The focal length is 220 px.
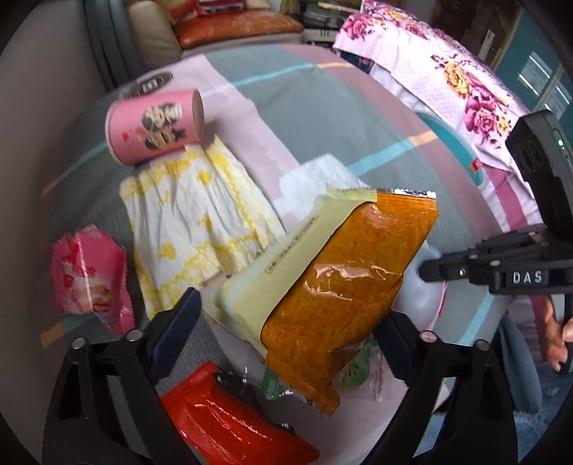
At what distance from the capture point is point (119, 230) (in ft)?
0.524

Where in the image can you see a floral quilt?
[447,72]

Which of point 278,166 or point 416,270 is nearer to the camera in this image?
point 416,270

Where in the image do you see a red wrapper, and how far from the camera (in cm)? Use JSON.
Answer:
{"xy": [229, 419], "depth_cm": 8.7}

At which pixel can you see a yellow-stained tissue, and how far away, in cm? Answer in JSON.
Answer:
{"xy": [193, 218], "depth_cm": 16.7}

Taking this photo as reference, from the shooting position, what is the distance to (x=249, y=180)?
0.188 meters

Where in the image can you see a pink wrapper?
[89, 271]

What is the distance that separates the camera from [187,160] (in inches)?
7.18

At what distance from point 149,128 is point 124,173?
70 millimetres

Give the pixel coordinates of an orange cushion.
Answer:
(233, 25)

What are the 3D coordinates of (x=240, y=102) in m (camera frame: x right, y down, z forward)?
(-0.050, -0.164, 0.238)

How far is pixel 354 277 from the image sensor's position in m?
0.089

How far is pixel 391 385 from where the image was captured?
128 millimetres

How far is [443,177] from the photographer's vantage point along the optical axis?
8.55 inches

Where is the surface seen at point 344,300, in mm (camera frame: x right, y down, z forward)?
(27, 28, 86)

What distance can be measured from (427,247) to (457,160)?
196 millimetres

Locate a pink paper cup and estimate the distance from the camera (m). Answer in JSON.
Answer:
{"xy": [154, 125], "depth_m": 0.150}

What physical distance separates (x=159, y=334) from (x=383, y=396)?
16.6cm

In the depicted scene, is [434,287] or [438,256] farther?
[438,256]

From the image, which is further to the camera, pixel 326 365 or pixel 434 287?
pixel 434 287

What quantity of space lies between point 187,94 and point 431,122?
539 millimetres

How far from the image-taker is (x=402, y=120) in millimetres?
253

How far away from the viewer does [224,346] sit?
13.6 centimetres
